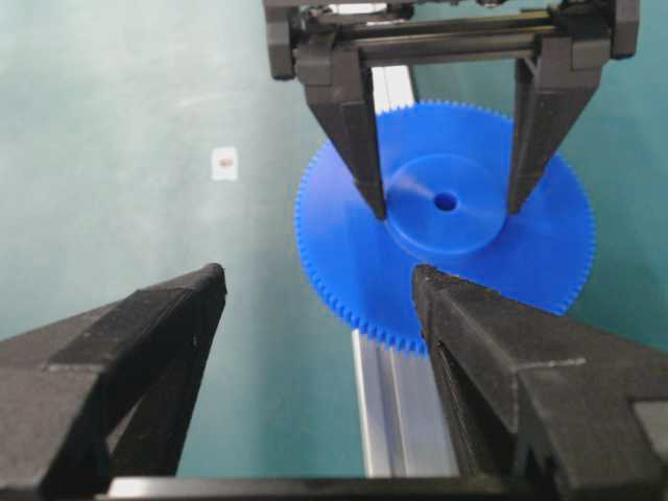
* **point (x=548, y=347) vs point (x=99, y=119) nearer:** Point (x=548, y=347)
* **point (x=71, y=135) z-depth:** 0.519 metres
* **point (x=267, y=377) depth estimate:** 0.398 metres
